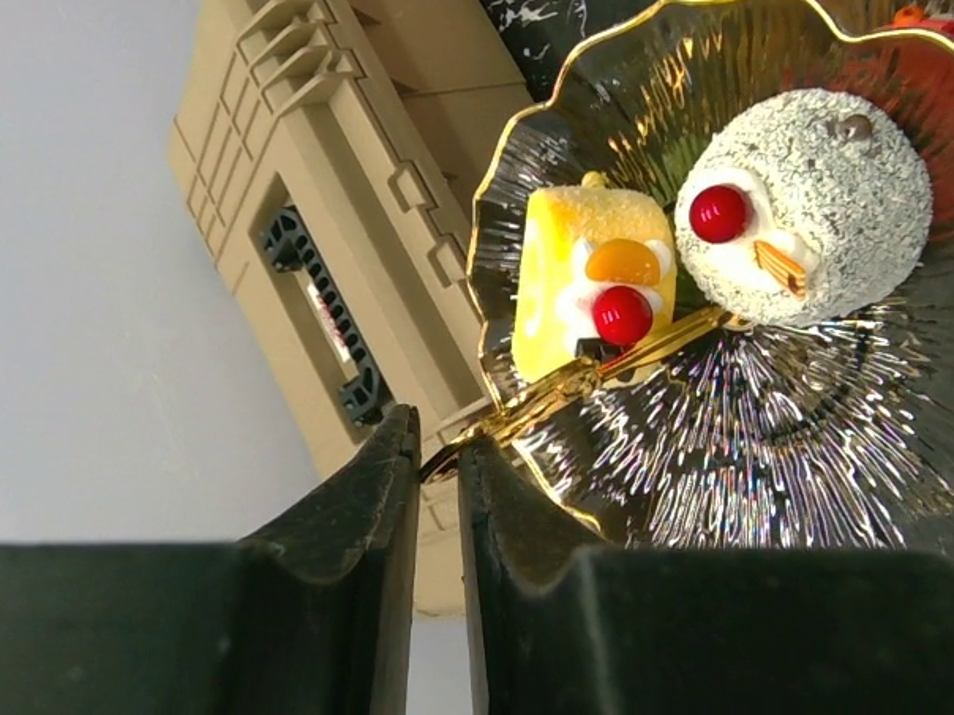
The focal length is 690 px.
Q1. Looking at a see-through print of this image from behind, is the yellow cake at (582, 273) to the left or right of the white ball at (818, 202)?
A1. right

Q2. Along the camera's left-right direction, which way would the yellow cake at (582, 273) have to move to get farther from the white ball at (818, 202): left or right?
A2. left

